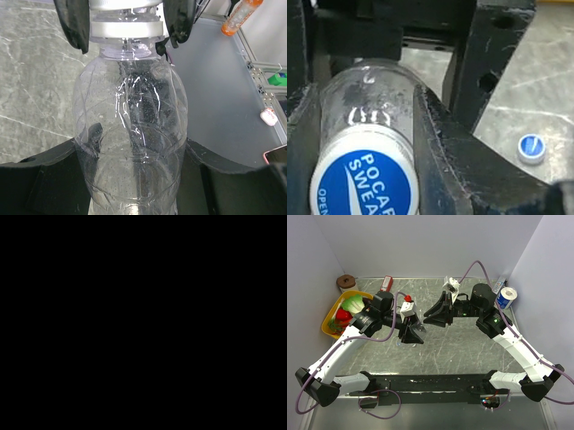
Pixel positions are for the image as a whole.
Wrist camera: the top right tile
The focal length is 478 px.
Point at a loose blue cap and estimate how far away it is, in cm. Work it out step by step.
Pixel: (531, 146)
Edge pixels: (531, 134), (531, 164)
Span in pixels = 164 - 134 = 30 px
Real span ≈ 3.3 cm
Distance from the camera = focal length · real span / span in pixels = 478 · 3.3 / 30 = 52.6 cm
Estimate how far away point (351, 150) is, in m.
0.12
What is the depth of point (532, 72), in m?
0.61
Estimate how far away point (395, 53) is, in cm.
23.7
